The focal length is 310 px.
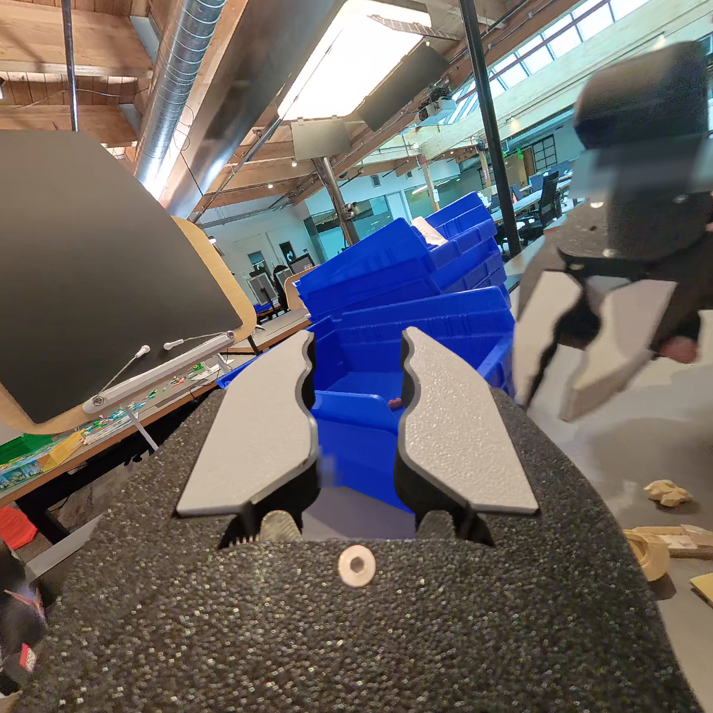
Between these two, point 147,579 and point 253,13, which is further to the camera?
point 253,13

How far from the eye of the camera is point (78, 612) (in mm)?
49

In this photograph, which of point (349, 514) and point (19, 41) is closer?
point (349, 514)

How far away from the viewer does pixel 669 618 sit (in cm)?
15.1

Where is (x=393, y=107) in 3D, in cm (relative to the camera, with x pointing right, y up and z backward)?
(8.9, 58.2, -71.8)

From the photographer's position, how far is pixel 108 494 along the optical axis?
2.379m

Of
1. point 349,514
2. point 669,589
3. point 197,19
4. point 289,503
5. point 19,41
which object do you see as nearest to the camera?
point 289,503

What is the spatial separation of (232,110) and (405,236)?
370.9cm

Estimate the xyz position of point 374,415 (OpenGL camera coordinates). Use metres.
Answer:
(0.013, -0.039, -0.205)

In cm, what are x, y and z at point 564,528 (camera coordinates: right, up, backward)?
(3.9, -3.2, -5.8)

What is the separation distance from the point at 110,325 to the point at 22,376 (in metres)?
0.104

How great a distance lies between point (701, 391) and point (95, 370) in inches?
25.61

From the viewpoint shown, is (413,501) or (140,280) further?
(140,280)

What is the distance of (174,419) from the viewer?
1541 mm

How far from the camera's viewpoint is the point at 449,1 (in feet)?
11.391

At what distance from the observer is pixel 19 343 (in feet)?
1.212

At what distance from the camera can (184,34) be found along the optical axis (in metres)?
2.048

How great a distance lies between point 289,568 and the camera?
0.050 meters

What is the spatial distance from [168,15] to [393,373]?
3.036 metres

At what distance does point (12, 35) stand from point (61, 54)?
25.6 cm

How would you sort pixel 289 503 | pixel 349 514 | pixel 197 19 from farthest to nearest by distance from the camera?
pixel 197 19, pixel 349 514, pixel 289 503

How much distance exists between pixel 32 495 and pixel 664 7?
8.332 meters

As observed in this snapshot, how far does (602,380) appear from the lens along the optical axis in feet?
0.554
